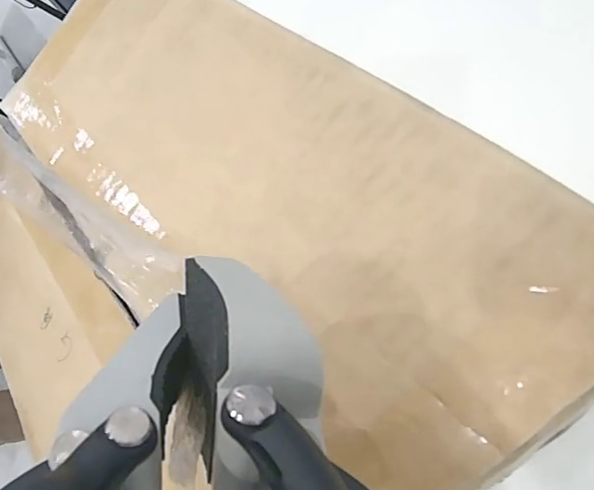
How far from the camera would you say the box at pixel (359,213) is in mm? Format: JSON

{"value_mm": 161}

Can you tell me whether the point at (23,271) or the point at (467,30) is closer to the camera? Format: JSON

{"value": "point at (23,271)"}

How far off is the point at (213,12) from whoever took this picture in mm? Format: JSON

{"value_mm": 216}

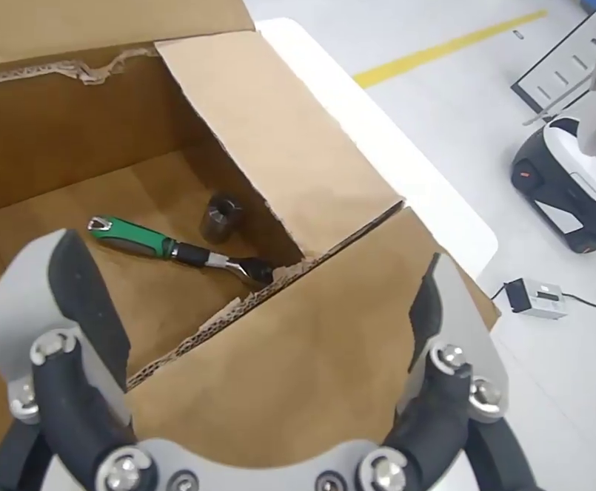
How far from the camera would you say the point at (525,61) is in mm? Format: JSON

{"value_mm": 3024}

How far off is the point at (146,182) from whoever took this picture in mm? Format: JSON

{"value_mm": 396}

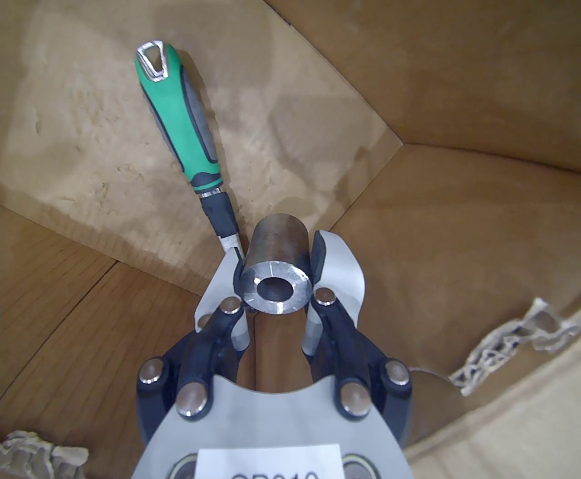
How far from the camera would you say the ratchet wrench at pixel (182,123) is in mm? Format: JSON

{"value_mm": 133}

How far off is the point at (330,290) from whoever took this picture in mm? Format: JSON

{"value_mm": 86}

